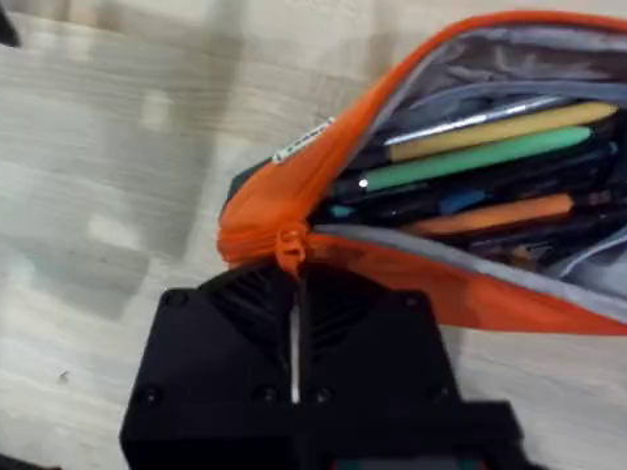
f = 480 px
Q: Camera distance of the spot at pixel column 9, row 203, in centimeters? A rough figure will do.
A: Close to 30 centimeters.
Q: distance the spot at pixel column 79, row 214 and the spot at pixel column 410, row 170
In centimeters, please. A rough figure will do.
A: Around 20 centimeters.
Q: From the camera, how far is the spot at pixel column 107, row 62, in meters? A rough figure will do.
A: Depth: 0.28 meters.
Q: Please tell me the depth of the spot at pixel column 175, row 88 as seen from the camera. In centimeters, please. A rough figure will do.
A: 28 centimeters from the camera.
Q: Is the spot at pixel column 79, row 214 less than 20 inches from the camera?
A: yes
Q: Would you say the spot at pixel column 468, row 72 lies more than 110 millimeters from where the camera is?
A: yes
